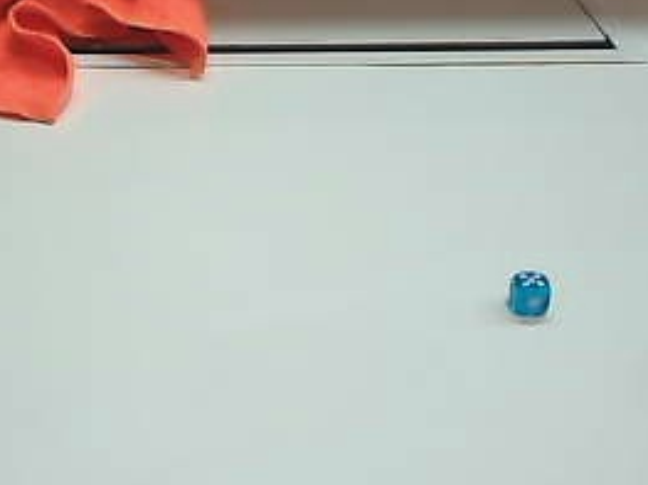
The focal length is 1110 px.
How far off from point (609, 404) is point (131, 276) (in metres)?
0.169

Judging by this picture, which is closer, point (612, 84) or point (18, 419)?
point (18, 419)

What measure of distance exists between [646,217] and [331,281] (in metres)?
0.134

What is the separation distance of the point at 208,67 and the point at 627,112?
0.205 metres

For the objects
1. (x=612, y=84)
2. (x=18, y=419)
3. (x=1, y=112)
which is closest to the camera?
(x=18, y=419)

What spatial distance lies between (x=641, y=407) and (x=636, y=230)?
0.355 ft

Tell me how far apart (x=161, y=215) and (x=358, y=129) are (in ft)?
0.379

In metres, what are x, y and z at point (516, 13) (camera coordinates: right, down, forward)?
(0.108, -0.130, 0.646)

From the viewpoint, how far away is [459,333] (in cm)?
38.4

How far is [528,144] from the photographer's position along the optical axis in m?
0.507

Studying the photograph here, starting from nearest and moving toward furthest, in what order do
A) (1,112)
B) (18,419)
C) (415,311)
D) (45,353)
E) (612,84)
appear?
(18,419)
(45,353)
(415,311)
(1,112)
(612,84)

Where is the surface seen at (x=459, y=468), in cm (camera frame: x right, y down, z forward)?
(3.8, 6.5, 32.9)

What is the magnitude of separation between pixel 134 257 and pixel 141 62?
0.185 metres

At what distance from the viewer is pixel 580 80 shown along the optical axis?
0.569 m

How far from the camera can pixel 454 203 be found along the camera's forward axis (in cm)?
46.1

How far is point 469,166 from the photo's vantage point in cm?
48.7

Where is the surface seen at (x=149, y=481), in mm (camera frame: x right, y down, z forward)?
(-50, 68, 318)

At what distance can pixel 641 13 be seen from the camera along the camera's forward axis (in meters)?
0.650

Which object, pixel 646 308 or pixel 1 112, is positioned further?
pixel 1 112

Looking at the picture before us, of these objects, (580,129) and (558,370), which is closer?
(558,370)

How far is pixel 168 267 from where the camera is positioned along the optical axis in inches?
16.18

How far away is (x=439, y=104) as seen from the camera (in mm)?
541

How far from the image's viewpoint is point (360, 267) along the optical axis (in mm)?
416
